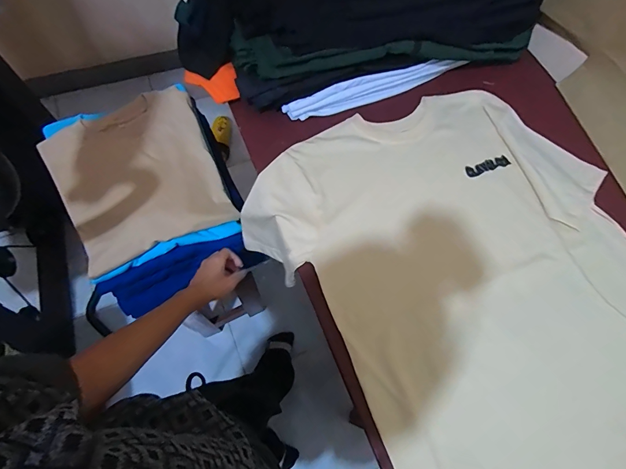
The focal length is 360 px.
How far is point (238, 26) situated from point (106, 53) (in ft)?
4.144

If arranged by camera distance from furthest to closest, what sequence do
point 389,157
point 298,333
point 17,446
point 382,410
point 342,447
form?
point 298,333 > point 342,447 > point 389,157 > point 382,410 > point 17,446

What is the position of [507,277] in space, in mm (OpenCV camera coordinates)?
(298, 66, 552)

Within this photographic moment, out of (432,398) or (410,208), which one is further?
(410,208)

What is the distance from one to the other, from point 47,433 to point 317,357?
41.36 inches

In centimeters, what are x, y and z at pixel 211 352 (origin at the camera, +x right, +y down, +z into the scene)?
(-32.9, 38.8, 119.4)

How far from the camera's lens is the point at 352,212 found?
1.928 ft

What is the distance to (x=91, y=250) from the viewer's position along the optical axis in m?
0.620

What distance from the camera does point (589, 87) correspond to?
0.686 m

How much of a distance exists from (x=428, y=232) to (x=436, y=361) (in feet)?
0.639

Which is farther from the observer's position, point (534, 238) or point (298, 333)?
point (298, 333)

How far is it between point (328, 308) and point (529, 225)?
36.1 cm

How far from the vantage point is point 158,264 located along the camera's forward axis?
2.124 feet

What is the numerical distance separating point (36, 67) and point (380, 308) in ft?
5.683

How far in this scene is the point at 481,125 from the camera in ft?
2.232

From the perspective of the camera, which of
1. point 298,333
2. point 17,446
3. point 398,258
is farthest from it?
point 298,333

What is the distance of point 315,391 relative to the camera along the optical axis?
1.146m

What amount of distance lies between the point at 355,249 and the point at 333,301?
0.295ft

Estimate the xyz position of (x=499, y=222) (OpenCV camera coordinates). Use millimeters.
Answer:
(309, -19, 596)

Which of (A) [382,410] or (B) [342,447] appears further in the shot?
(B) [342,447]

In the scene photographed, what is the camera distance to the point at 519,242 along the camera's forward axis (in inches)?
22.86

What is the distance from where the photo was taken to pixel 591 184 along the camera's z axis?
0.630 metres

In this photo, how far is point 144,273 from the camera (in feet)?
2.126
